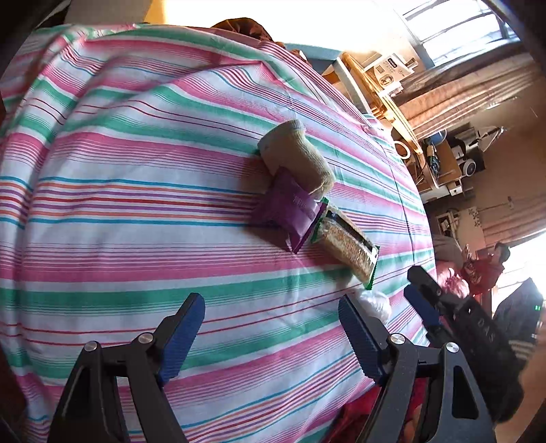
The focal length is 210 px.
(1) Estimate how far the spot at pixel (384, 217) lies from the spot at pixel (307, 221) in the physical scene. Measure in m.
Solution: about 0.236 m
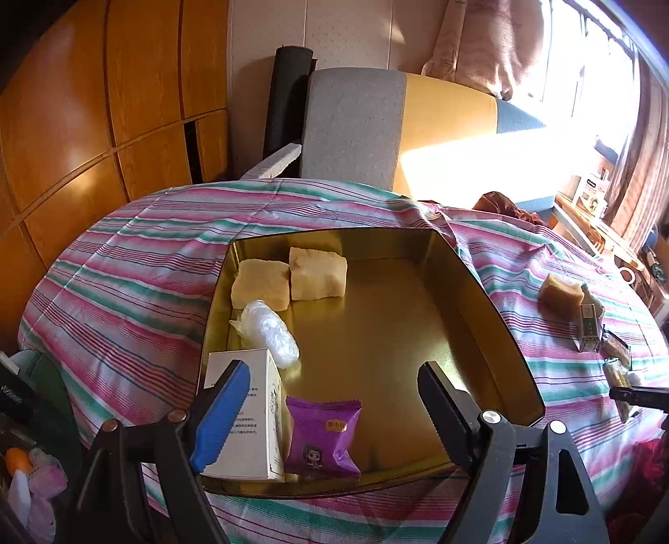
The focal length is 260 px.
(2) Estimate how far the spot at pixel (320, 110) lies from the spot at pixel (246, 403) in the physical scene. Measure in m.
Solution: about 1.027 m
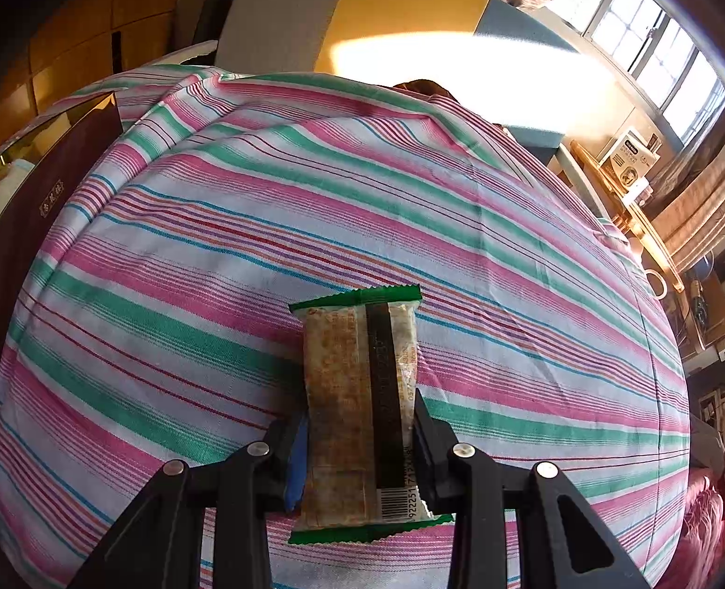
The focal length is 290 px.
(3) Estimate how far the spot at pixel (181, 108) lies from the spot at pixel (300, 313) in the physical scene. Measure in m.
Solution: about 0.274 m
